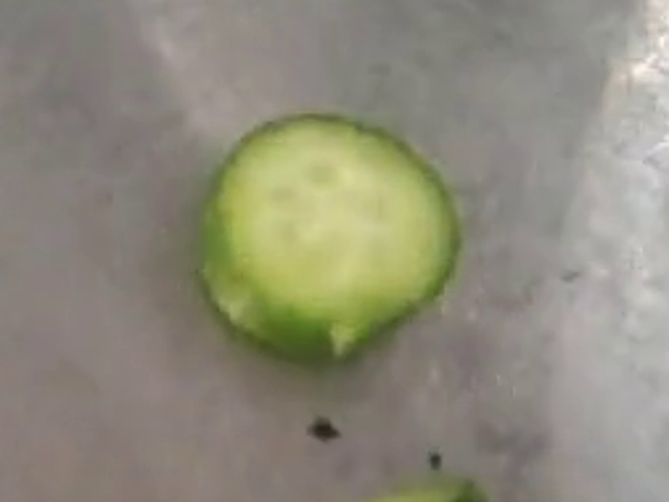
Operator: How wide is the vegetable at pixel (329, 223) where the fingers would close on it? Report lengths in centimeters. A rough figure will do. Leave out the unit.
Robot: 3
